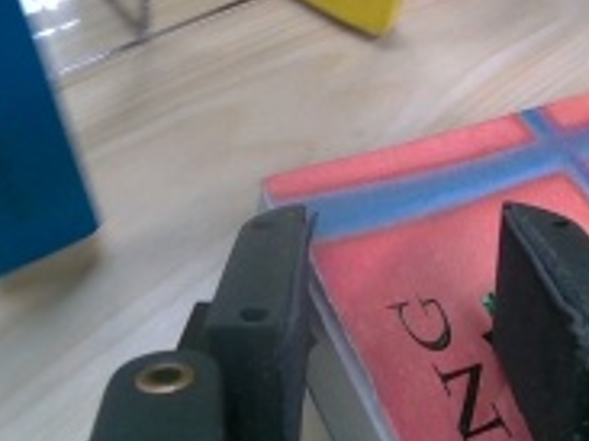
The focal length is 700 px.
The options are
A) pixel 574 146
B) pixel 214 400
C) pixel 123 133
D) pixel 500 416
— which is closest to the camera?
pixel 214 400

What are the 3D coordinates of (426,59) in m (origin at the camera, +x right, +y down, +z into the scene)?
(0.043, -0.051, 0.222)

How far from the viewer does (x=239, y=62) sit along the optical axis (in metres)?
0.208

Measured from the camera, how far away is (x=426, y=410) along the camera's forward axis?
0.287ft

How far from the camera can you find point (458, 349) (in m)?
0.092

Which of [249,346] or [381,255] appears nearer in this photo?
[249,346]

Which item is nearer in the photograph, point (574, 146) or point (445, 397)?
point (445, 397)

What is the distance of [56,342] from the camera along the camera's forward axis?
6.16 inches

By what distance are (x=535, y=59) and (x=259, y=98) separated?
0.097 m

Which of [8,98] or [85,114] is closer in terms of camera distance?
[8,98]

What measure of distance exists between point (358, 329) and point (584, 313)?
3.1 centimetres

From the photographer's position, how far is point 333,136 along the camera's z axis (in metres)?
0.198

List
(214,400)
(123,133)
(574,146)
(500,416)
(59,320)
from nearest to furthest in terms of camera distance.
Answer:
1. (214,400)
2. (500,416)
3. (574,146)
4. (59,320)
5. (123,133)

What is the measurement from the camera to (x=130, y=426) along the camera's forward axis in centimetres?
6.2

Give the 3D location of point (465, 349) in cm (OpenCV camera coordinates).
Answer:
(2.3, 1.7, 9.2)

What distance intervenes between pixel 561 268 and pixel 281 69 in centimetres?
14.6

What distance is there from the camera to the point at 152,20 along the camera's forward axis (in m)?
0.211

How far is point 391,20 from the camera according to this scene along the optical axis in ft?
0.701

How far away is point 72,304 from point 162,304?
20 millimetres

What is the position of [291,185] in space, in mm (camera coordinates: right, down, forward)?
(0, -5, 103)

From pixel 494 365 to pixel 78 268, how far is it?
10.7 cm

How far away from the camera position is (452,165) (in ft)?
0.360
